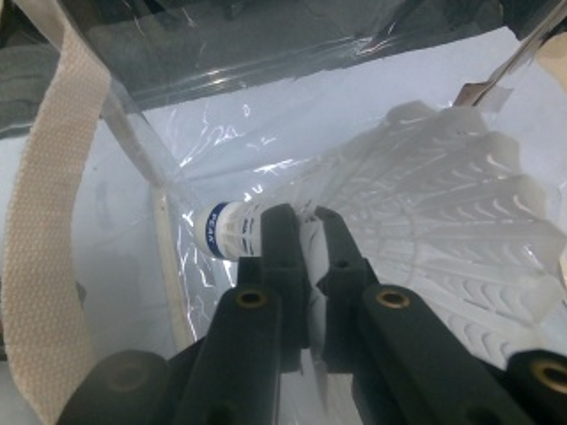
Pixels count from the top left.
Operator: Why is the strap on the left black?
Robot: It isn't black; it's cream.
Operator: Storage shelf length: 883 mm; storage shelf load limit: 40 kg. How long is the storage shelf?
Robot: 883 mm
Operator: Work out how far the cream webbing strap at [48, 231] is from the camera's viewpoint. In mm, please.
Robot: 117
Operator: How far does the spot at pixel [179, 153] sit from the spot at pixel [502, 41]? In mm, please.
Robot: 305
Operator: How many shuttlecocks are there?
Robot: There is one shuttlecock.
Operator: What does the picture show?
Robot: A dark gripper holds a white plastic shuttlecock over a clear plastic bag with a cream woven strap.
